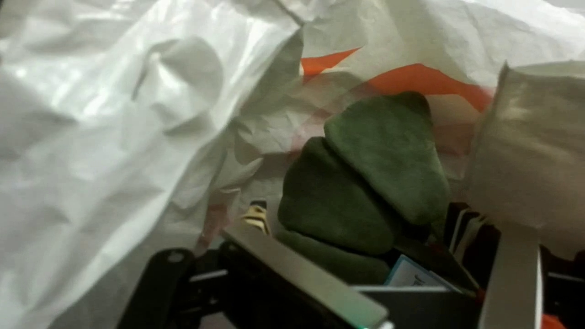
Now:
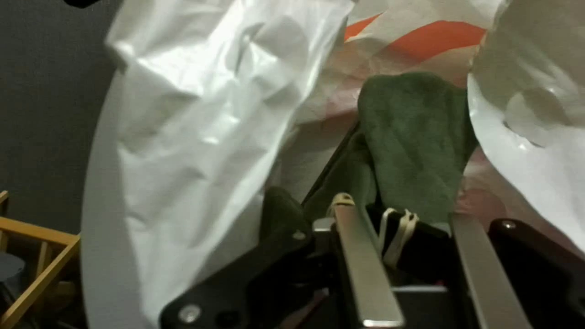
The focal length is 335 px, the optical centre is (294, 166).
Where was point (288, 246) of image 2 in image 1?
on the gripper
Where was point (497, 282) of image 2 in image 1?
on the gripper
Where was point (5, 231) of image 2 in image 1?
out of view
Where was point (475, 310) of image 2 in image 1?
on the gripper
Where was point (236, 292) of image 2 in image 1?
on the gripper
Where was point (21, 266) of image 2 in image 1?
out of view
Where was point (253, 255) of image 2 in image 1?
on the gripper
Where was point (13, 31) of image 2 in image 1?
out of view
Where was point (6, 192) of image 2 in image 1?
out of view
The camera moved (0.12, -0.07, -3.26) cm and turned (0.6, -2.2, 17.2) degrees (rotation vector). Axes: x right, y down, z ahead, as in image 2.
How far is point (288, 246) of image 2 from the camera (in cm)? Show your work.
In image 1: it moves with the camera, so can't triangulate
Estimated depth ~ 11.1 cm
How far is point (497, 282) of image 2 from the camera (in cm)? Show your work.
In image 1: it moves with the camera, so can't triangulate
Estimated depth ~ 8.4 cm
